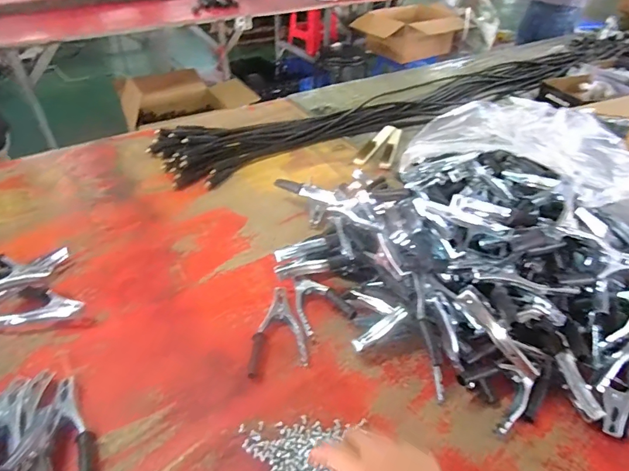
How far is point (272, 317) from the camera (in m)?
0.598
